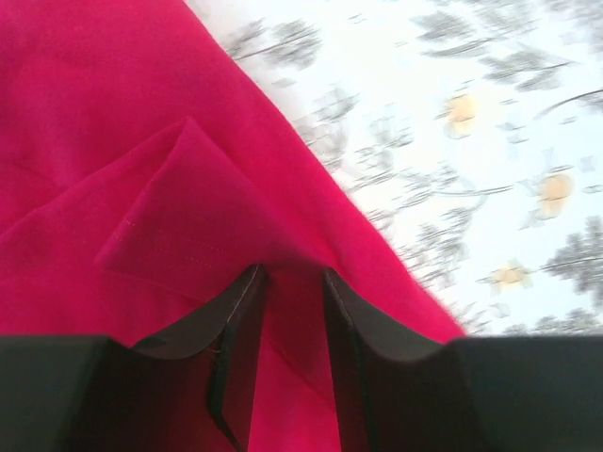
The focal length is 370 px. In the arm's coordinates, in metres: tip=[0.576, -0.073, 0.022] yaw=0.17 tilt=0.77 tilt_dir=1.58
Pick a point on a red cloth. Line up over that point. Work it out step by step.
Red cloth: pixel (155, 178)
Spot straight below the gripper: (290, 273)
Gap right in the image ~ -0.051 m
Gap up in the image ~ 0.038 m
Image right, in the arm's axes = (cos(yaw), sin(yaw)) = (cos(0.17), sin(0.17)) = (0.986, 0.169)
Image up, in the arm's axes = (-sin(yaw), cos(yaw)) = (-0.169, 0.986)
Move = gap right * image right + gap up * image up = -0.051 * (0.986, 0.169) + 0.038 * (-0.169, 0.986) = (-0.057, 0.029) m
Goal = tip + move = (0.576, -0.073) + (-0.057, 0.029) = (0.519, -0.044) m
Length of the move = sqrt((-0.057)**2 + 0.029**2) = 0.064 m
Already lined up (within 0.02 m)? 0.064 >= 0.02, so no
